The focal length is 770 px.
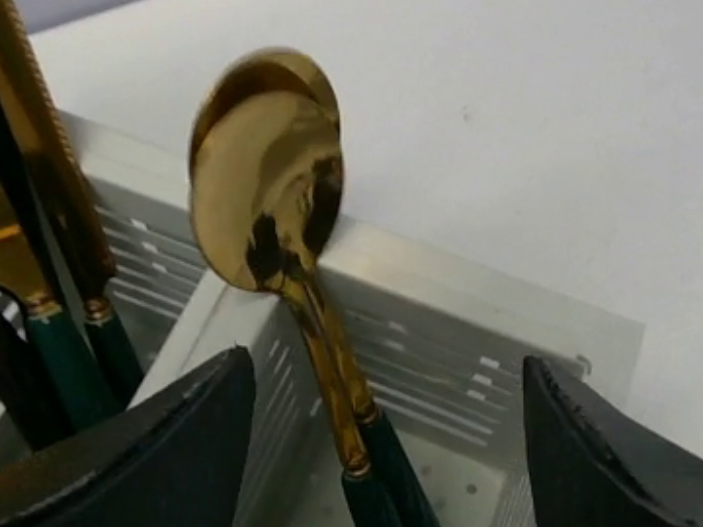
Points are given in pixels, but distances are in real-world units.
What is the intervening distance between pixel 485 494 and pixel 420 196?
0.147m

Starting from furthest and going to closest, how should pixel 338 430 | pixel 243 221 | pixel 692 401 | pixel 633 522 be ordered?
pixel 692 401 > pixel 338 430 > pixel 243 221 > pixel 633 522

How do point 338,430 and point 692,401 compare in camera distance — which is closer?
point 338,430

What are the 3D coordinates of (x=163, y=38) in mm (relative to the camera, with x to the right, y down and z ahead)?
(-96, -116, 403)

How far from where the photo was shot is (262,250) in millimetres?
176

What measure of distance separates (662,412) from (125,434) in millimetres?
260

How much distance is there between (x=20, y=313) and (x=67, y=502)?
155 millimetres

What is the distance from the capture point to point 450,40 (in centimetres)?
40.6

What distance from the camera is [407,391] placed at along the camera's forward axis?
0.232 m

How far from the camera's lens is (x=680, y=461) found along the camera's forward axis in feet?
0.289

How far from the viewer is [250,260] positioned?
0.176 meters

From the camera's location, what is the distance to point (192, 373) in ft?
0.434

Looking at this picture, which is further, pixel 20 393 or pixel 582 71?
pixel 582 71

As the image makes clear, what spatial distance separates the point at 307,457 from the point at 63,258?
114 millimetres

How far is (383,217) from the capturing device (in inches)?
13.79

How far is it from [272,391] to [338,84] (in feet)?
0.738

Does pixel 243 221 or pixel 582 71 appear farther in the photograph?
pixel 582 71

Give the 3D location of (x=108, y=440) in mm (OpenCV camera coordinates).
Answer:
(-31, 23, 100)

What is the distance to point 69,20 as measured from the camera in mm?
409

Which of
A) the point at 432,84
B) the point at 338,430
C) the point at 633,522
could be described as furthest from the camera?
the point at 432,84

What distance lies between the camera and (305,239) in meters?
0.184

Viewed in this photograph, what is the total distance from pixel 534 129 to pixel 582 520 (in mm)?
307

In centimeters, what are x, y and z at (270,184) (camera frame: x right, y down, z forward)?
(-1.7, -1.7, 17.0)
